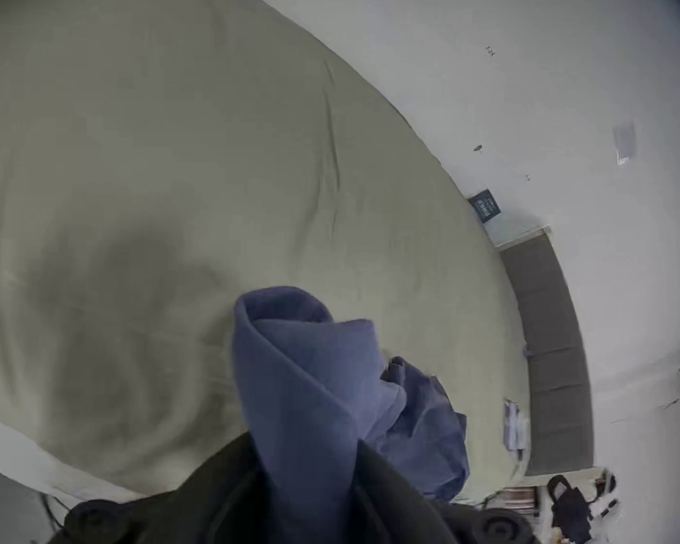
**Question:** camera to point (386, 316) distance pls
In cm, please. Number only.
**Answer:** 35.2

**Question:** Depth estimate for point (124, 93), please. In cm, please. Number only.
**Answer:** 18.3

**Question:** Which is nearer to us in this shot, point (425, 195) or point (434, 91)?
**Answer:** point (425, 195)

**Question:** Is the separation between point (317, 82) and the camera under 23 cm? Write 1 for yes and 0 for no.
**Answer:** 0

